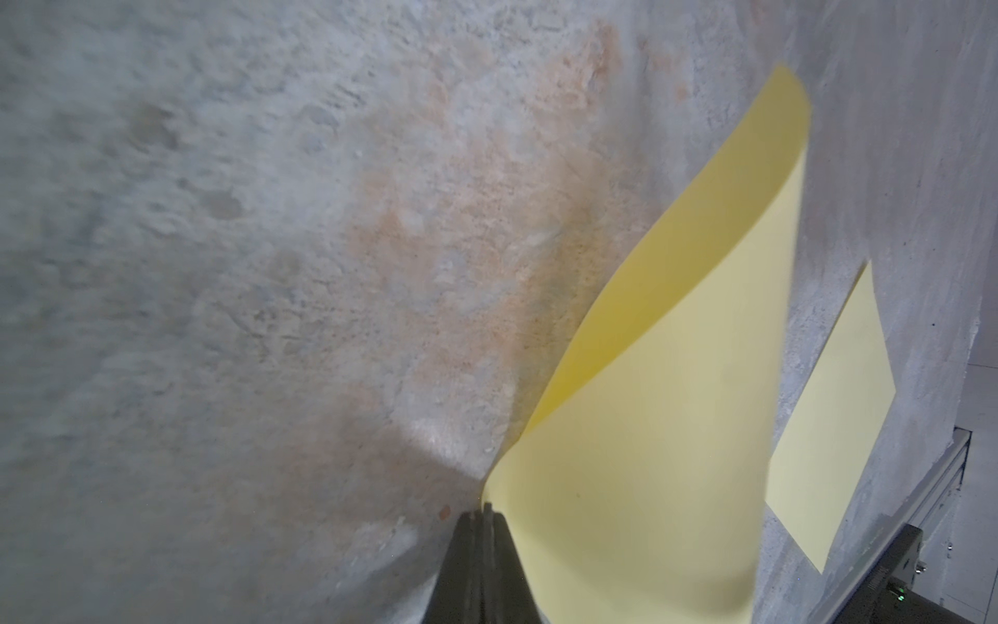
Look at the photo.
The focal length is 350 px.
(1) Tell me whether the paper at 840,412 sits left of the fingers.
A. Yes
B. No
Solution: B. No
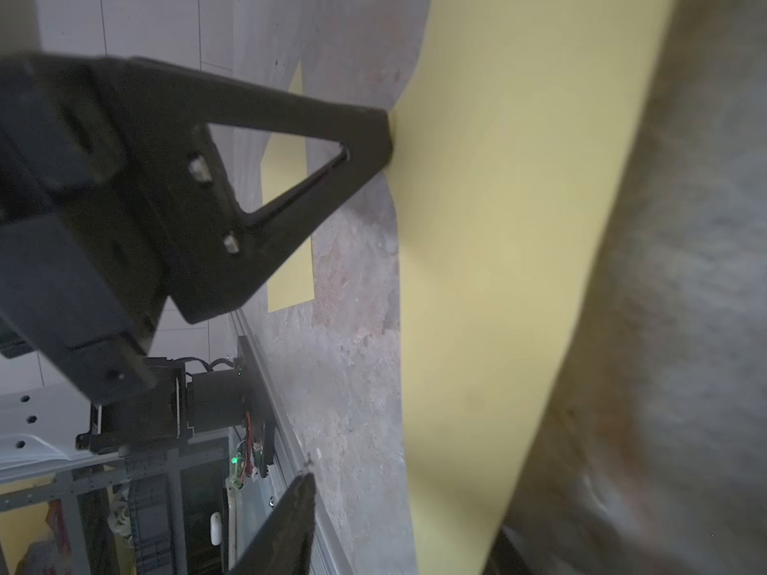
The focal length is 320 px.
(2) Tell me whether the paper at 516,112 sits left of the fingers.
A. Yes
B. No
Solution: B. No
